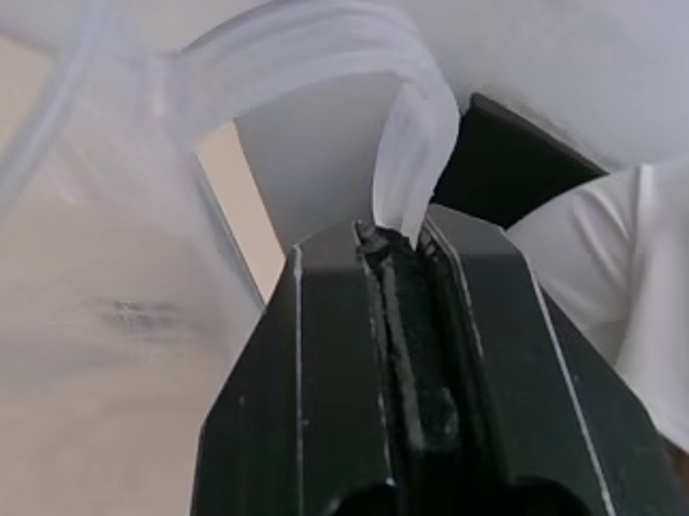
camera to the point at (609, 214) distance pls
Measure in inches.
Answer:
Maybe 28.3 inches.
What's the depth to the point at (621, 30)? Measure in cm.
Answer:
Somewhere near 85.0 centimetres.
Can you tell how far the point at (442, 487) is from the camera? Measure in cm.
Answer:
I'd estimate 6.4 centimetres.
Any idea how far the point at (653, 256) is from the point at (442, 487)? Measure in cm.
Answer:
It's about 66.0 centimetres.
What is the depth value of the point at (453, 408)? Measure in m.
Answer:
That's 0.065 metres.
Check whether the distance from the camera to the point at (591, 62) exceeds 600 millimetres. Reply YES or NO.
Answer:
YES
